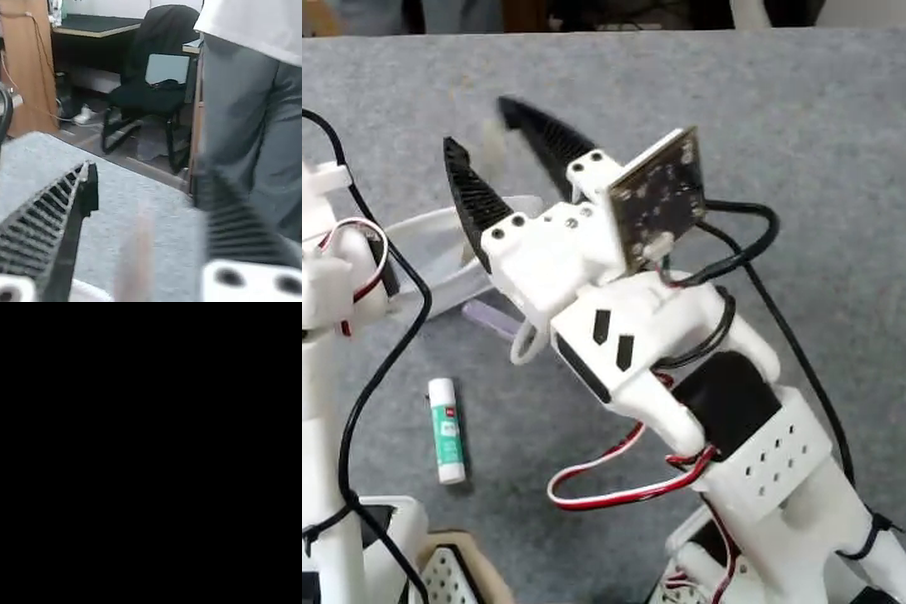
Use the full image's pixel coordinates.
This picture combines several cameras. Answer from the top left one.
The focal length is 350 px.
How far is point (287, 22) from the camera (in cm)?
59.1
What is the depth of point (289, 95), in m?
0.70
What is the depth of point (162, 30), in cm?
174.7
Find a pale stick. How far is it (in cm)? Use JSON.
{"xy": [136, 259], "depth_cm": 43.3}
